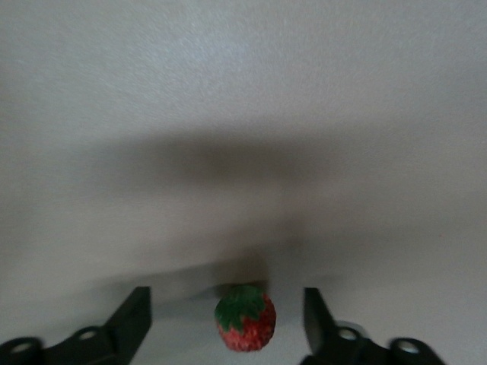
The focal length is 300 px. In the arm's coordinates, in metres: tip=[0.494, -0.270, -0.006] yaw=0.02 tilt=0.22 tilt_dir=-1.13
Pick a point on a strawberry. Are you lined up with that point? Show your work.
Strawberry: at (245, 318)
Spot straight below the gripper: (227, 297)
Error right in the picture ≈ 0.008 m
Error up in the picture ≈ 0.007 m (measured parallel to the ground, though from here the point appears below the landing spot)
Picture right, in the arm's axes = (cos(yaw), sin(yaw)) = (cos(0.02), sin(0.02)) = (1.000, 0.020)
Picture up, in the arm's axes = (-sin(yaw), cos(yaw)) = (-0.020, 1.000)
Move = error right × picture right + error up × picture up = 0.008 × (1.000, 0.020) + 0.007 × (-0.020, 1.000) = (0.008, 0.007) m
New position = tip + move = (0.494, -0.270) + (0.008, 0.007) = (0.502, -0.263) m
Length of the move = √(0.008² + 0.007²) = 0.011 m
Lined up (within 0.02 m)? 0.011 < 0.02, so yes
